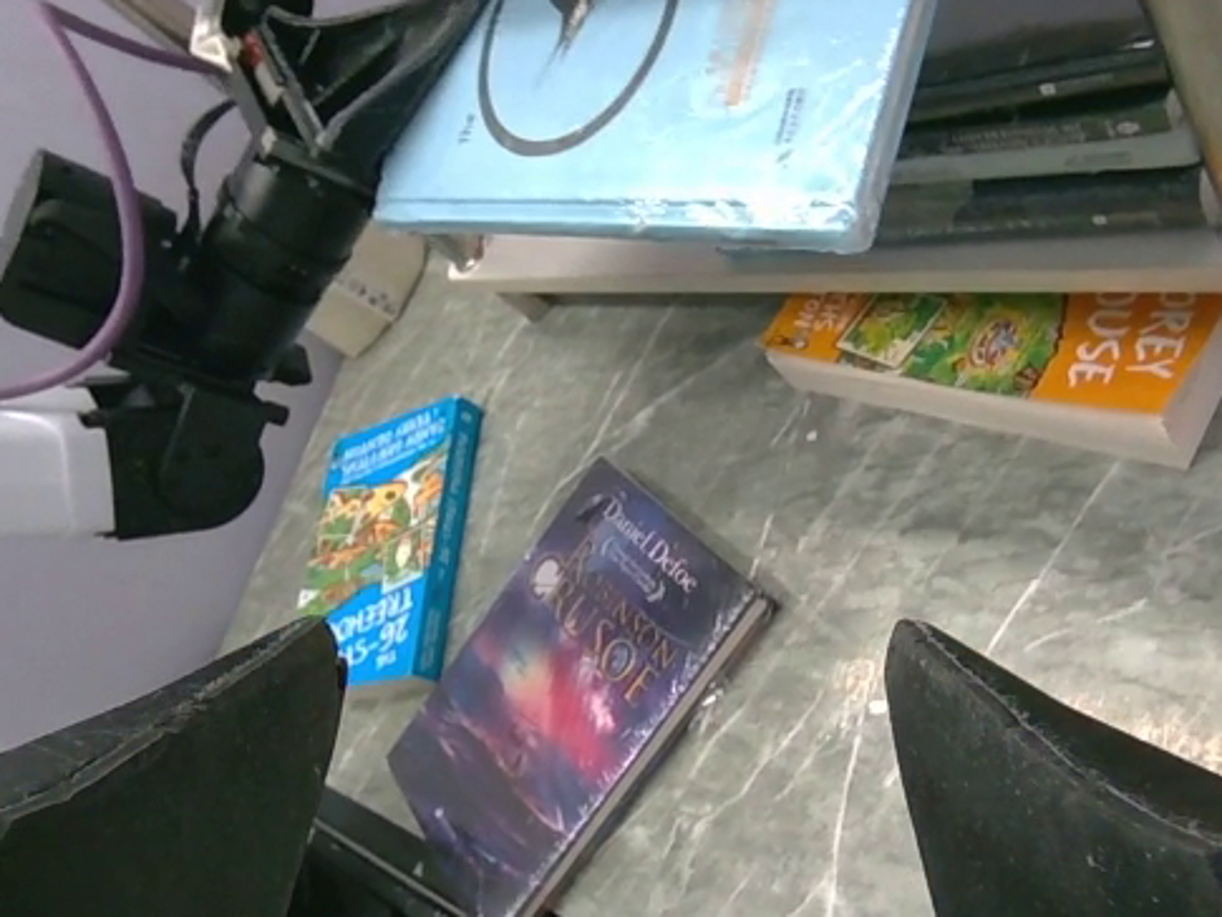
Prompt: If a pan meant to centre the blue-bordered book at [381, 578] went the right way but far too far, which edge of the view would the blue-bordered book at [381, 578] drift toward, left or right?
Response: right

Prompt: Which side edge of the image, left or right, would the blue-bordered book at [381, 578] reach first if pushed sideways along the shortest route out?
Response: left

